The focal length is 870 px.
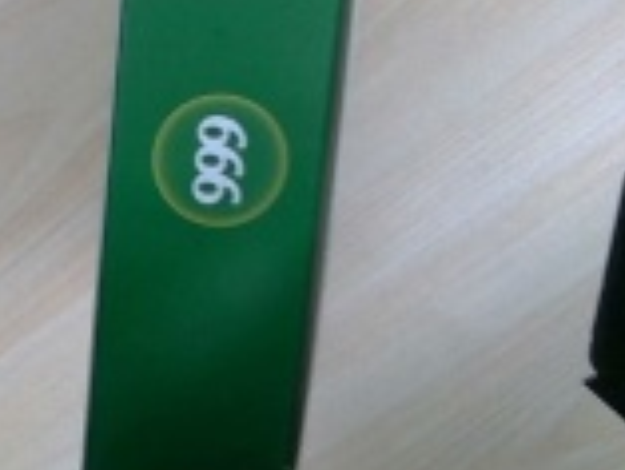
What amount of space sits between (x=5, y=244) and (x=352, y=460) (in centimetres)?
12.3

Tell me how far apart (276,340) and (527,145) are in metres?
0.162

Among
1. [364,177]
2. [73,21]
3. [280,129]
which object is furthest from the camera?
[364,177]

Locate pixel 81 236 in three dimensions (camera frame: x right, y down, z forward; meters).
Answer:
(-0.068, 0.001, 0.250)

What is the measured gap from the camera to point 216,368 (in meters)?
0.115

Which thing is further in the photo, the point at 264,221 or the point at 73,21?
the point at 73,21

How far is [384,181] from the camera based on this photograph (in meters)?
0.257

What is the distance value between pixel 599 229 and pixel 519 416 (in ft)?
0.194

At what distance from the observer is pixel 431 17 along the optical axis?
248 mm

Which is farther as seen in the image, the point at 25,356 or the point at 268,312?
the point at 25,356

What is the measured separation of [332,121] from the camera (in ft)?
0.361

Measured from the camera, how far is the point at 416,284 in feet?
0.871

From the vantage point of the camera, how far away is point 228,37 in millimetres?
105

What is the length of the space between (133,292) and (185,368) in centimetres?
1.2

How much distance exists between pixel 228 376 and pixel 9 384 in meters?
0.167

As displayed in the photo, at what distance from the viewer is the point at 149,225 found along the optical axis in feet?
0.360

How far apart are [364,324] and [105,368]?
158 millimetres

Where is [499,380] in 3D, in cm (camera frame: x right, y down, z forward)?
(5.2, 4.1, 27.5)

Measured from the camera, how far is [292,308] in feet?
0.375

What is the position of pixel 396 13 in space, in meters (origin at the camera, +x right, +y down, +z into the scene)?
(0.022, -0.061, 0.246)

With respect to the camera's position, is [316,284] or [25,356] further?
[25,356]

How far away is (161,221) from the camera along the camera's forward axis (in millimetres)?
110

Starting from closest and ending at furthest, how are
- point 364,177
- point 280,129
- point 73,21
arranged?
point 280,129 → point 73,21 → point 364,177
